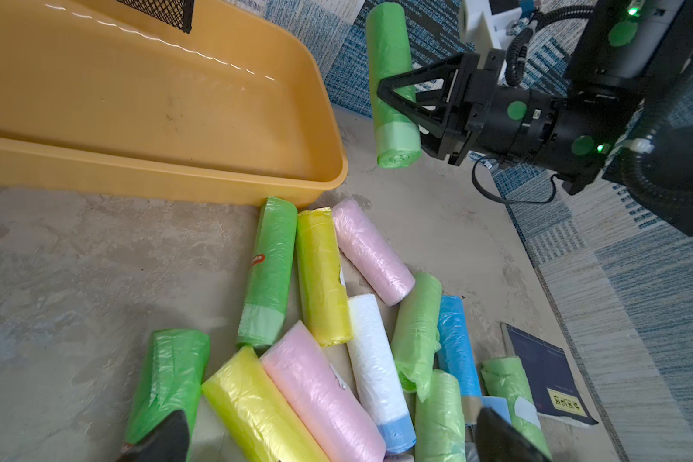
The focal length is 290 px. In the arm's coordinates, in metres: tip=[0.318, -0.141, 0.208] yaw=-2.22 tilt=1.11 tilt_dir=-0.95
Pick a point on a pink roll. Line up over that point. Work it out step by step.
Pink roll: pixel (318, 398)
Going straight down, the gripper lands at: (210, 437)
Gap right in the picture ≈ 0.072 m
Gap up in the picture ≈ 0.026 m
Picture right, in the arm's axes = (cos(yaw), sin(yaw)) = (cos(-2.22), sin(-2.22)) = (-0.605, -0.797)
Picture up, in the arm's axes = (-sin(yaw), cos(yaw)) = (0.797, -0.605)
Move = gap right × picture right + gap up × picture up = 0.072 × (-0.605, -0.797) + 0.026 × (0.797, -0.605) = (-0.023, -0.073) m
Goal = tip + move = (0.318, -0.141) + (-0.023, -0.073) = (0.295, -0.214) m
Length of the move = √((-0.023)² + (-0.073)²) = 0.077 m
Lined up before moving (within 0.02 m)? 0.077 ≥ 0.02, so no
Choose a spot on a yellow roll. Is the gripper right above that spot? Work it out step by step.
Yellow roll: pixel (265, 422)
Going straight down, the gripper lands at: (210, 437)
Gap right in the picture ≈ 0.028 m
Gap up in the picture ≈ 0.009 m
Picture right, in the arm's axes = (cos(yaw), sin(yaw)) = (cos(-2.22), sin(-2.22)) = (-0.605, -0.797)
Picture up, in the arm's axes = (-sin(yaw), cos(yaw)) = (0.797, -0.605)
Move = gap right × picture right + gap up × picture up = 0.028 × (-0.605, -0.797) + 0.009 × (0.797, -0.605) = (-0.010, -0.028) m
Goal = tip + move = (0.318, -0.141) + (-0.010, -0.028) = (0.308, -0.169) m
Length of the move = √((-0.010)² + (-0.028)²) = 0.030 m
Lined up (within 0.02 m)? 0.030 ≥ 0.02, so no
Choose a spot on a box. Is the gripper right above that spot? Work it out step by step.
Box: pixel (132, 104)
Going straight down, the gripper lands at: (210, 437)
Gap right in the picture ≈ -0.141 m
Gap up in the picture ≈ 0.283 m
Picture right, in the arm's axes = (cos(yaw), sin(yaw)) = (cos(-2.22), sin(-2.22)) = (-0.605, -0.797)
Picture up, in the arm's axes = (-sin(yaw), cos(yaw)) = (0.797, -0.605)
Move = gap right × picture right + gap up × picture up = -0.141 × (-0.605, -0.797) + 0.283 × (0.797, -0.605) = (0.311, -0.059) m
Goal = tip + move = (0.318, -0.141) + (0.311, -0.059) = (0.629, -0.200) m
Length of the move = √(0.311² + (-0.059)²) = 0.317 m
Lined up (within 0.02 m)? 0.317 ≥ 0.02, so no
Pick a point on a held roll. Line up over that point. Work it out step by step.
Held roll: pixel (389, 68)
Going straight down, the gripper lands at: (210, 437)
Gap right in the picture ≈ 0.072 m
Gap up in the picture ≈ 0.292 m
Picture right, in the arm's axes = (cos(yaw), sin(yaw)) = (cos(-2.22), sin(-2.22)) = (-0.605, -0.797)
Picture up, in the arm's axes = (-sin(yaw), cos(yaw)) = (0.797, -0.605)
Move = gap right × picture right + gap up × picture up = 0.072 × (-0.605, -0.797) + 0.292 × (0.797, -0.605) = (0.189, -0.234) m
Goal = tip + move = (0.318, -0.141) + (0.189, -0.234) = (0.507, -0.375) m
Length of the move = √(0.189² + (-0.234)²) = 0.301 m
Lined up before moving (within 0.02 m)? 0.301 ≥ 0.02, so no
